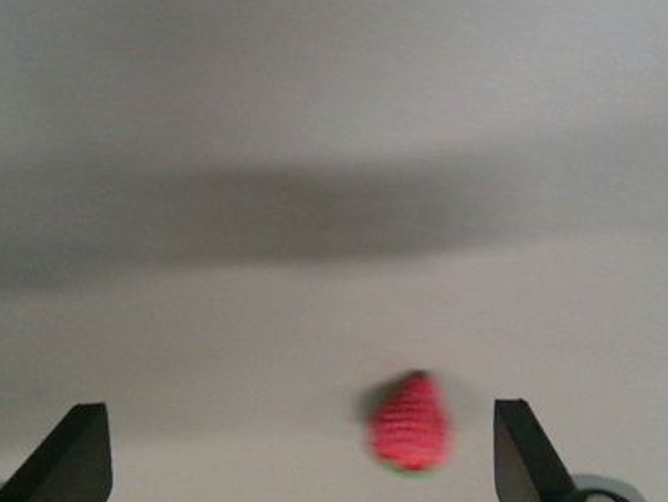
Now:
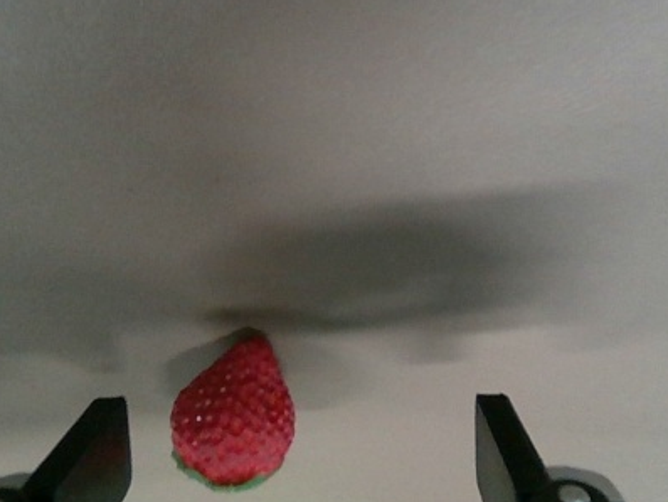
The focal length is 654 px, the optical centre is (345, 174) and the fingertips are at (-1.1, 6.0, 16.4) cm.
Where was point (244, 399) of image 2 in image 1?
[418, 411]
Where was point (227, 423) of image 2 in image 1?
[408, 428]
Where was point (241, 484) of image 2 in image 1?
[420, 471]
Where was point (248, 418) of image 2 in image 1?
[421, 424]
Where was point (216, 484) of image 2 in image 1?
[402, 472]
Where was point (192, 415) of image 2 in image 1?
[385, 423]
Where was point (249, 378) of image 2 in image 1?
[420, 398]
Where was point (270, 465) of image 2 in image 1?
[438, 456]
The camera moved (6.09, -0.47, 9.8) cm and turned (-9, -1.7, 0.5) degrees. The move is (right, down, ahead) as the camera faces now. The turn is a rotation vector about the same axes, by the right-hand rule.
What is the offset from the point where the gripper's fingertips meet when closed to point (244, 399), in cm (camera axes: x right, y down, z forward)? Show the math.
Match in image 1: (418, 411)
Lens distortion: small
With the camera's turn undone = (418, 411) rotated by (9, 1.7, -0.5) degrees = (436, 300)
Shift in x = 436 - 244 = 192 px
Pixels from centre = 436 - 345 = 91 px
Depth = (focal length * move right - pixels from centre * move ahead) / shift = (654 * 6.09 - 91 * 9.8) / 192 = (3982.86 - 891.8) / 192 = 3091.06 / 192 = 16.1 cm
Right of the camera = (x - centre x) * depth / focal length = (244 - 345) * 16.1 / 654 = -2.5 cm
Down from the camera = (y - centre y) * depth / focal length = (399 - 174) * 16.1 / 654 = 5.5 cm
From the fingertips = (right, down, depth) - fingertips = (-2.5, 5.5, 16.1) - (-1.1, 6.0, 16.4) = (-1.4, -0.5, -0.3) cm
Is that point where the fingertips would close? yes
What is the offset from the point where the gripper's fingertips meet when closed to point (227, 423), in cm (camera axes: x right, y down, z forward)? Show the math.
Match in image 1: (408, 428)
Lens distortion: small
With the camera's turn undone = (408, 428) rotated by (9, 1.7, -0.5) degrees = (426, 316)
Shift in x = 426 - 227 = 199 px
Pixels from centre = 426 - 345 = 81 px
Depth = (focal length * move right - pixels from centre * move ahead) / shift = (654 * 6.09 - 81 * 9.8) / 199 = (3982.86 - 793.8) / 199 = 3189.06 / 199 = 16.0 cm
Right of the camera = (x - centre x) * depth / focal length = (227 - 345) * 16.0 / 654 = -2.9 cm
Down from the camera = (y - centre y) * depth / focal length = (423 - 174) * 16.0 / 654 = 6.1 cm
From the fingertips = (right, down, depth) - fingertips = (-2.9, 6.1, 16.0) - (-1.1, 6.0, 16.4) = (-1.8, 0.1, -0.4) cm
Is that point where the fingertips would close? yes
